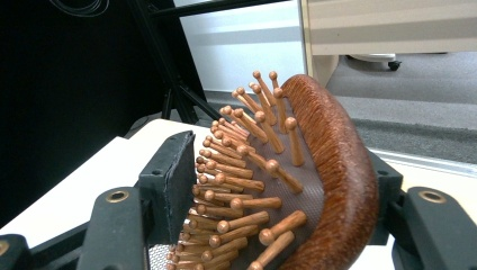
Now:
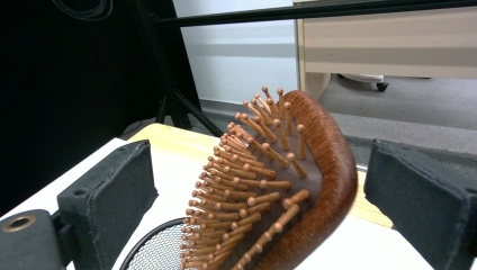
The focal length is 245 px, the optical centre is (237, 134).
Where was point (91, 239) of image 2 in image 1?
on the gripper
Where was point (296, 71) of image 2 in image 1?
[302, 55]
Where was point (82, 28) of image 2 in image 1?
[80, 25]
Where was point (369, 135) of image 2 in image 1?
[382, 117]
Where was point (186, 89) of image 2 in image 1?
[190, 81]
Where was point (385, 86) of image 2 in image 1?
[397, 64]
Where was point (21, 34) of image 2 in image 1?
[20, 35]
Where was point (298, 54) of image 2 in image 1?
[304, 37]
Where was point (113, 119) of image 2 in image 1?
[119, 116]
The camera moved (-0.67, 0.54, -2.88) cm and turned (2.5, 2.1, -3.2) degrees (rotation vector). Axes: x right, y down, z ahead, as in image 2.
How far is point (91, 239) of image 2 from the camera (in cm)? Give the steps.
Match in image 1: it moves with the camera, so can't triangulate
Depth by eye ≈ 6.4 cm
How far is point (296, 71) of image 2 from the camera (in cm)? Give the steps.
Match in image 1: (302, 55)
Lens distortion: small
Corrected for the turn = (302, 55) rotated by (-2.5, -2.1, 3.2) degrees = (296, 71)
Parallax in x = 296 - 296 = 0 px, too small to triangulate
Depth by eye ≈ 133.8 cm
